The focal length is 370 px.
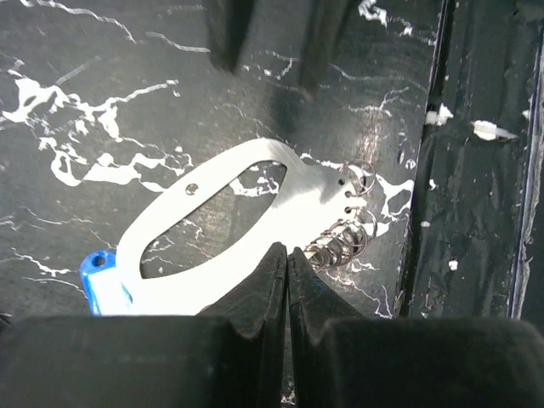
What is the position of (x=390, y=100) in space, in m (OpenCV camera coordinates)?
(0.076, -0.066, 0.230)

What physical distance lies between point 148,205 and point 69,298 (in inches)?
2.69

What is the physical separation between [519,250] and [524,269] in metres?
0.012

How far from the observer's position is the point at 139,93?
0.754 feet

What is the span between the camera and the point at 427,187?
22.6cm

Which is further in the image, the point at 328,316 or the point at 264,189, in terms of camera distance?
the point at 264,189

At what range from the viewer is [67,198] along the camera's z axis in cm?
22.1

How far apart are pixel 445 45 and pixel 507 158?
85mm

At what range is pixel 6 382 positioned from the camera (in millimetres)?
31

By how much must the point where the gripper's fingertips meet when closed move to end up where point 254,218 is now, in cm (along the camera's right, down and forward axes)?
(-1.6, -1.1, 7.1)

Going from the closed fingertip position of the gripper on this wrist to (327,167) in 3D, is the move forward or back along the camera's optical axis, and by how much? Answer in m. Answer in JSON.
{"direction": "forward", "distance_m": 0.074}

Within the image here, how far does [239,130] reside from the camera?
0.745 feet

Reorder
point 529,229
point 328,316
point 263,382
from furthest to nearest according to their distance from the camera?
1. point 529,229
2. point 328,316
3. point 263,382

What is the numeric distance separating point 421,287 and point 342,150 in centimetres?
9.6

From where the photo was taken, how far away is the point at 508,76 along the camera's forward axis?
23.5 centimetres

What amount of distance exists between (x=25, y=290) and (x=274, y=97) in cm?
18.3

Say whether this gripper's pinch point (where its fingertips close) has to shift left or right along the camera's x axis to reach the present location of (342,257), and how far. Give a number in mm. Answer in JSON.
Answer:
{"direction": "right", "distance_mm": 36}

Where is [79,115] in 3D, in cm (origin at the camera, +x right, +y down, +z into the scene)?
(-11.6, -5.4, 22.8)

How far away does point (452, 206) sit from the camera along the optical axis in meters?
0.224

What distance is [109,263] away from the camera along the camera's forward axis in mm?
213

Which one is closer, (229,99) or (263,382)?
(263,382)

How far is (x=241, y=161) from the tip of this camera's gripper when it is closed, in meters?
0.090

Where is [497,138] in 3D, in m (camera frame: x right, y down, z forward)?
(0.147, -0.042, 0.229)

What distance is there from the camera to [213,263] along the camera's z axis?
0.698 ft

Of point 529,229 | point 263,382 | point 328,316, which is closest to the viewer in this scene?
point 263,382

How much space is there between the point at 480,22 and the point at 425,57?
5.0cm

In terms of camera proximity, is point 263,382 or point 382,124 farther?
point 382,124
